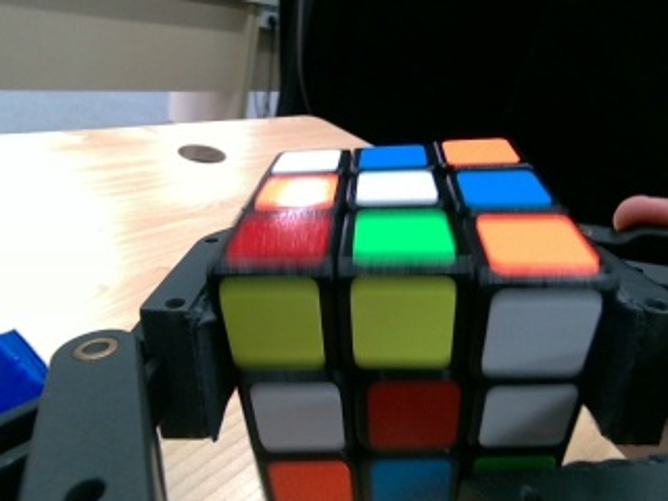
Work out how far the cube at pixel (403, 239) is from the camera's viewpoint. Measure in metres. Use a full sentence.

The estimated depth of the cube at pixel (403, 239) from the camera is 0.071 metres.

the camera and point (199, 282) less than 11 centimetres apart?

Yes

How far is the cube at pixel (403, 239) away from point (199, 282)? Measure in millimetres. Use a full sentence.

A string stretched from the cube at pixel (403, 239) to point (199, 282) would measure 36 millimetres.

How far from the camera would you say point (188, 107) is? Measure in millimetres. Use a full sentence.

Point (188, 107) is at a depth of 1808 millimetres.

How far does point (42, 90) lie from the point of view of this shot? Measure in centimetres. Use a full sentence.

The z-distance from the camera to point (42, 90) is 138.7 centimetres.

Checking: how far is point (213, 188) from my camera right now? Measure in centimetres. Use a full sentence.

From where the picture was taken, point (213, 188) is about 42.2 centimetres away.

